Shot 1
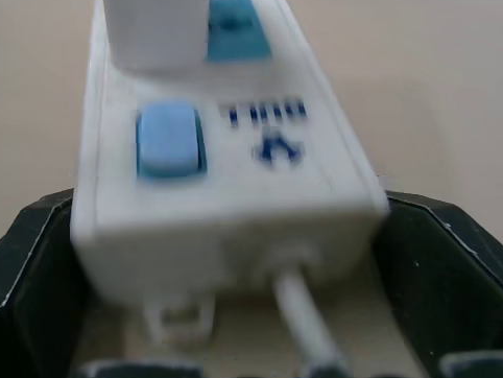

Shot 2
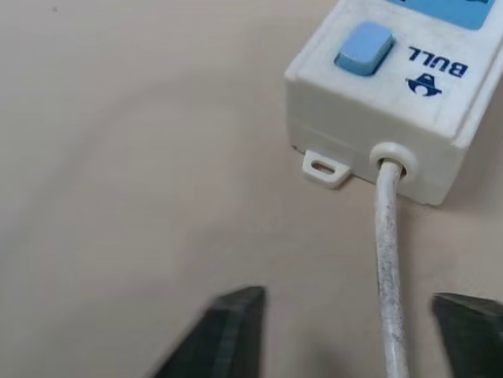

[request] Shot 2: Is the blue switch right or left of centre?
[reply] Right.
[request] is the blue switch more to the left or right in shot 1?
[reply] Left.
